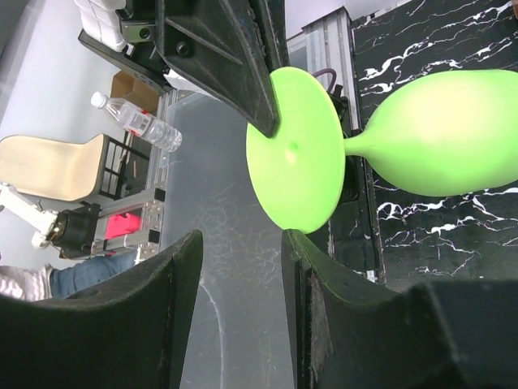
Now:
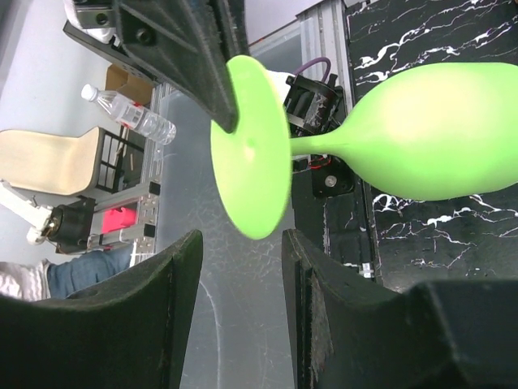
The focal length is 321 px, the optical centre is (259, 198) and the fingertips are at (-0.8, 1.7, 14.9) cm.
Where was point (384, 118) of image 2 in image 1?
[408, 121]
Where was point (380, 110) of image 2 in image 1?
[403, 113]
